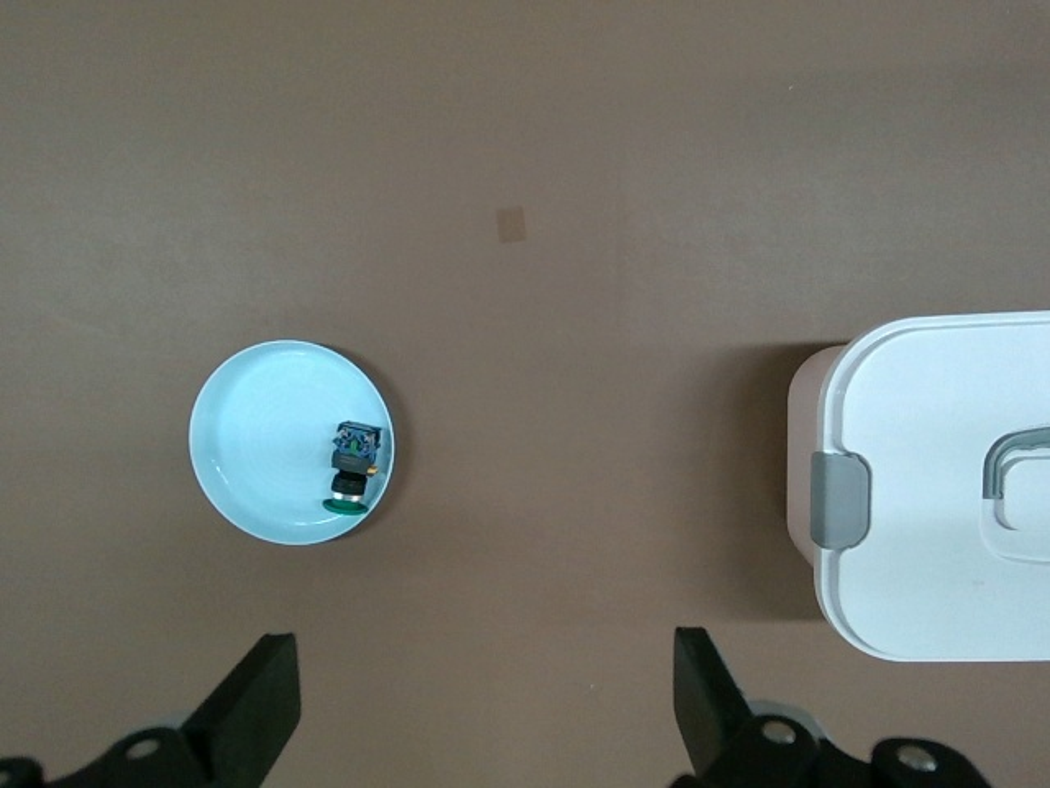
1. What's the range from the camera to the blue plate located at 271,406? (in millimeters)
578 mm
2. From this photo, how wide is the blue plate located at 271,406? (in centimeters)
18.6 cm
